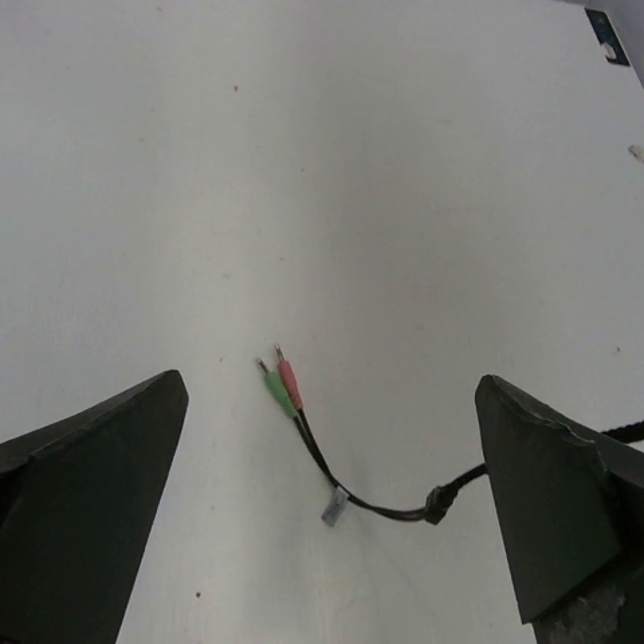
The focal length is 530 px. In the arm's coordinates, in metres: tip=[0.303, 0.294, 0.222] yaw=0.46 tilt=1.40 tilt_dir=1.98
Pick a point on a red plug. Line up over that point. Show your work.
Red plug: pixel (286, 369)
Where the gripper would land: (250, 512)
Gap right in the image: about 0.014 m
Gap up in the image: about 0.094 m
Image right, in the arm's axes = (cos(yaw), sin(yaw)) = (cos(0.46), sin(0.46)) = (0.896, 0.444)
Image up, in the arm's axes = (-sin(yaw), cos(yaw)) = (-0.444, 0.896)
Move = gap right * image right + gap up * image up = 0.014 * (0.896, 0.444) + 0.094 * (-0.444, 0.896) = (-0.029, 0.090) m
New position = tip + move = (0.303, 0.294) + (-0.029, 0.090) = (0.274, 0.384) m
Length of the move = sqrt((-0.029)^2 + 0.090^2) = 0.095 m
Already lined up (within 0.02 m)? 0.095 >= 0.02, so no
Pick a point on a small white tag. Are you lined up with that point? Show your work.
Small white tag: pixel (337, 506)
Where the gripper would land: (250, 512)
Gap right in the image: about 0.054 m
Gap up in the image: about 0.007 m
Image right, in the arm's axes = (cos(yaw), sin(yaw)) = (cos(0.46), sin(0.46)) = (0.896, 0.444)
Image up, in the arm's axes = (-sin(yaw), cos(yaw)) = (-0.444, 0.896)
Move = gap right * image right + gap up * image up = 0.054 * (0.896, 0.444) + 0.007 * (-0.444, 0.896) = (0.045, 0.030) m
New position = tip + move = (0.303, 0.294) + (0.045, 0.030) = (0.348, 0.324) m
Length of the move = sqrt(0.045^2 + 0.030^2) = 0.054 m
Lined up (within 0.02 m)? 0.054 >= 0.02, so no
